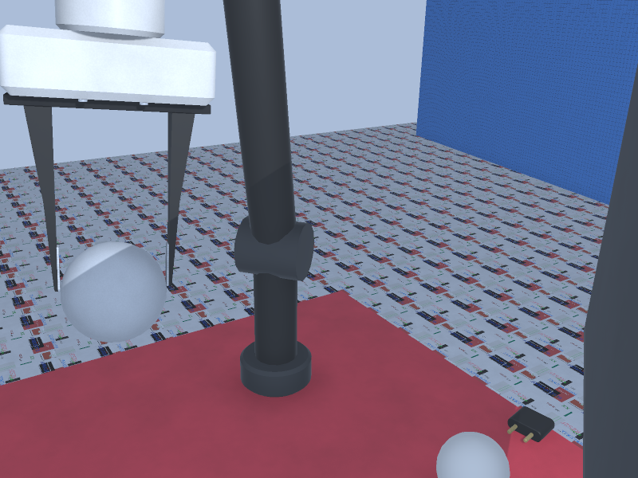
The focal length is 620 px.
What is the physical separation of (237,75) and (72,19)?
24.8cm

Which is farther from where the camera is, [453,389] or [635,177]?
[453,389]

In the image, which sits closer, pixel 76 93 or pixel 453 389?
pixel 76 93

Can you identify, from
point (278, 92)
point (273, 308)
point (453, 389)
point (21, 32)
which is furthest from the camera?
point (453, 389)

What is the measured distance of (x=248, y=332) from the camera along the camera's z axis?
865mm

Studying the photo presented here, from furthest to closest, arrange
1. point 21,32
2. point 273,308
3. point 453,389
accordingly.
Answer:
point 453,389 > point 273,308 > point 21,32

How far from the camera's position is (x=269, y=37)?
0.553 m

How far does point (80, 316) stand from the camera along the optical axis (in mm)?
379

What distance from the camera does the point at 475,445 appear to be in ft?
1.825

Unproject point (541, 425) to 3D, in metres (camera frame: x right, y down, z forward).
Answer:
(0.241, 0.202, 0.667)

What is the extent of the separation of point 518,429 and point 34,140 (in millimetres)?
564

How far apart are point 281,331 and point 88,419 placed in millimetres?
234

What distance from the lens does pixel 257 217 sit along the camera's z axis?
65.3 cm

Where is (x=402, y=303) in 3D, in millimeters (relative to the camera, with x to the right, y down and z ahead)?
(329, 256, 2426)

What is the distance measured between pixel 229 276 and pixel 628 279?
2.356 metres

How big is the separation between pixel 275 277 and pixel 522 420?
313 millimetres

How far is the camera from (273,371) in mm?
715

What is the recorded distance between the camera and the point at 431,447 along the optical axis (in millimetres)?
651

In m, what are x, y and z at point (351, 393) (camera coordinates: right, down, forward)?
(0.039, 0.185, 0.736)

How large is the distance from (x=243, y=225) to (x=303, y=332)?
24.4cm

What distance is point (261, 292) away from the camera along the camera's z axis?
69.8 cm

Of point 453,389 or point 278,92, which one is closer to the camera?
point 278,92

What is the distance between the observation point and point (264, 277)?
0.689 meters
